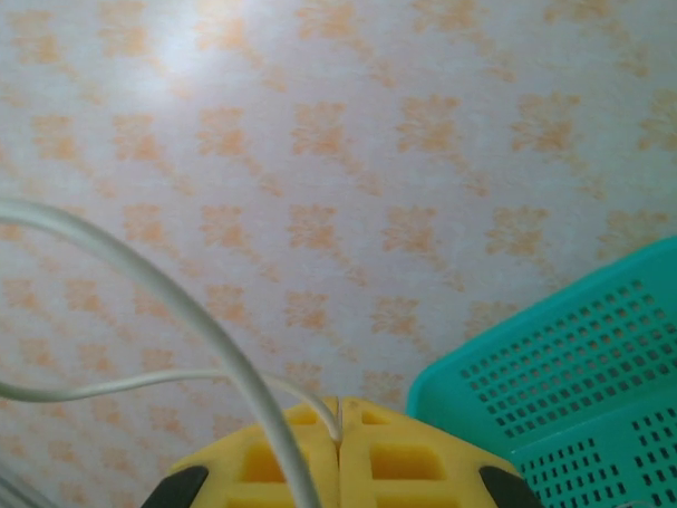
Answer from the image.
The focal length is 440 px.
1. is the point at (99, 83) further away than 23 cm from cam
Yes.
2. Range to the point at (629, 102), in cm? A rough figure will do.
33 cm.
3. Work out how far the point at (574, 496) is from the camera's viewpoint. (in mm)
329 mm.
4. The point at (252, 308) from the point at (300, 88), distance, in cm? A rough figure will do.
24 cm.
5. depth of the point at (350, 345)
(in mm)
471 mm.
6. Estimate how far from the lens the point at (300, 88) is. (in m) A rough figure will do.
0.38 m.
